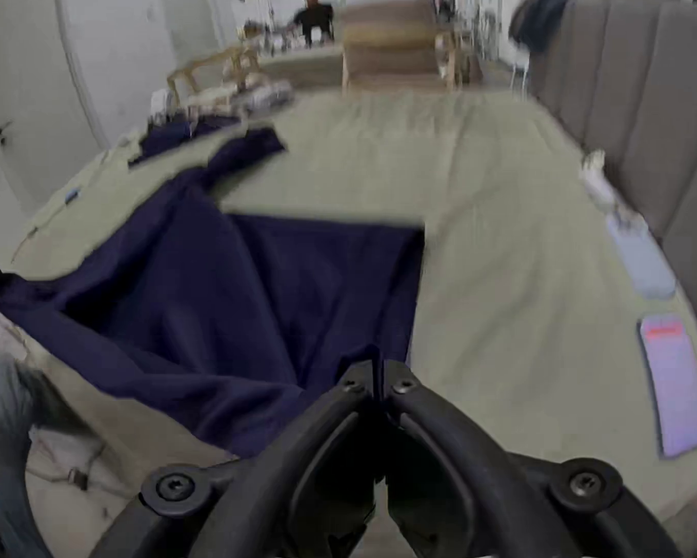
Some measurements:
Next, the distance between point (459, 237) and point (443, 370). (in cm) The distance of point (459, 237) from point (443, 370) is about 17.6 centimeters.
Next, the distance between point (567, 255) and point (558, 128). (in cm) The distance of point (567, 255) from point (558, 128) is about 46.7 centimeters.
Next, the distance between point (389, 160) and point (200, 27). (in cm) The distance of point (389, 160) from point (200, 27) is about 379.3 centimeters.
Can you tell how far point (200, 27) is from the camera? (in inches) Measured from the camera, point (200, 27) is 91.2 inches away.
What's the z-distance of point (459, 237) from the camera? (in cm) In this image, the depth of point (459, 237) is roughly 34.8 centimeters.
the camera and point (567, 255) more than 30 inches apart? No
